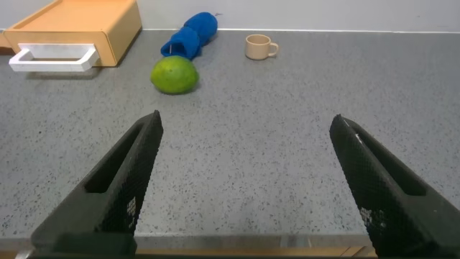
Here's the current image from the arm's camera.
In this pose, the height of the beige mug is 37mm.
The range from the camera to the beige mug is 502mm.
